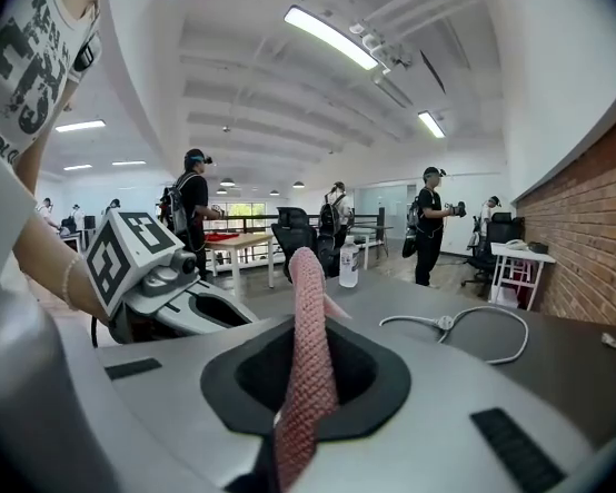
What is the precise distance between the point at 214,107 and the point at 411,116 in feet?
15.250

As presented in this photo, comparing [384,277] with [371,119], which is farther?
[371,119]

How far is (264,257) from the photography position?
3.533m

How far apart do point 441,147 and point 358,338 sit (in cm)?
566.1

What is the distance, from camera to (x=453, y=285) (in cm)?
225.6

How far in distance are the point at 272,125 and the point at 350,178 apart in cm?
304.5

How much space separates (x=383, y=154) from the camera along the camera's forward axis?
15.170 feet

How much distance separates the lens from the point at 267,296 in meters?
0.586

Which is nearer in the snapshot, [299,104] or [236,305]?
[236,305]

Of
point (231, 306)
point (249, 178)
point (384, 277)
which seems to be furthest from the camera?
point (249, 178)

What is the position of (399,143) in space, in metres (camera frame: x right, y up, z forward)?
(2.910, 3.224, 4.240)

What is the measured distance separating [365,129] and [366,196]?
2203 millimetres

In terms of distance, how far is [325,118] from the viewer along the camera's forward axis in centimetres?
356.1

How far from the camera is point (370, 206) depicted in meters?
5.421

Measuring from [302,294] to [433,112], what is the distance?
13.443ft

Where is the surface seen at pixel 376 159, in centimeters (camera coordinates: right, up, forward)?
(225.9, 283.1, 478.3)

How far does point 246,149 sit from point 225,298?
17.883 feet

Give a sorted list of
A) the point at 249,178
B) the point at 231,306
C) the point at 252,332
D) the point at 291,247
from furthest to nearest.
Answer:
1. the point at 249,178
2. the point at 291,247
3. the point at 231,306
4. the point at 252,332

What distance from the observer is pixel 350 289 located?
63.4 cm

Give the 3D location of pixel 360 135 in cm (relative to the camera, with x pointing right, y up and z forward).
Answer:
(162.1, 339.0, 429.9)

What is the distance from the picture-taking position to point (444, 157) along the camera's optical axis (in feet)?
11.138

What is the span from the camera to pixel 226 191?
200.36 inches
